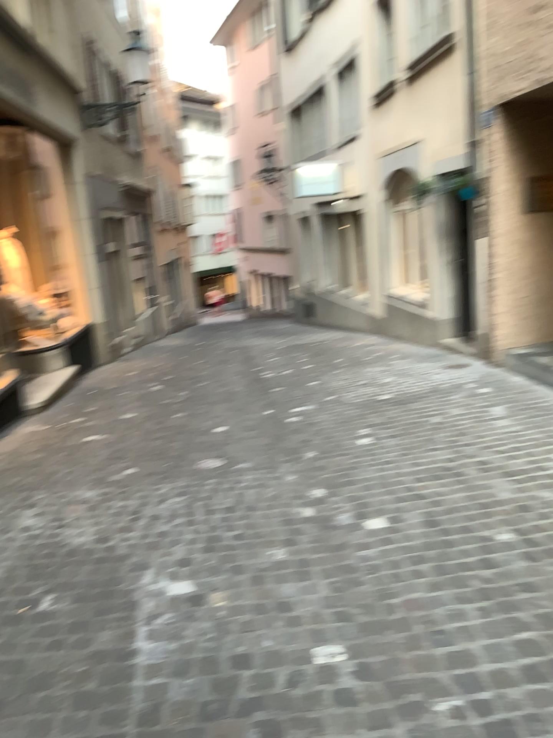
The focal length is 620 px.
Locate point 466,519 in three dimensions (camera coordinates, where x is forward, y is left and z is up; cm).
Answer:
(314, -96, -78)

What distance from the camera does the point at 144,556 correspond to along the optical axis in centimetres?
299

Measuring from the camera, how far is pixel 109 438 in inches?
196

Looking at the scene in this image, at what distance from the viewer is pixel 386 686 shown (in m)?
2.04

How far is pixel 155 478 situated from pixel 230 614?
1706 millimetres

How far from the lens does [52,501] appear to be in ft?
12.3

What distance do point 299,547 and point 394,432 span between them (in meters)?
1.84

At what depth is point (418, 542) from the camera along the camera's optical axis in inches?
116

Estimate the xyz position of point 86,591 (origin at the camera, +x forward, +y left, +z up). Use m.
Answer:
(2.70, 0.84, -0.98)

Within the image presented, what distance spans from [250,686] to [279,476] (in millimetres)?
1975

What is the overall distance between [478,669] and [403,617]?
36 cm

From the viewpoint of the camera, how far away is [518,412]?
15.7ft

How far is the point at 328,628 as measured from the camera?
2348 mm

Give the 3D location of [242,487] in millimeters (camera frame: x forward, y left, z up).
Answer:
(3838, 222, -749)

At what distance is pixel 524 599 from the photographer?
8.02ft

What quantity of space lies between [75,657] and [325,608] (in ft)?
3.16

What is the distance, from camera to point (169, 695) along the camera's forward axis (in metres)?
2.04
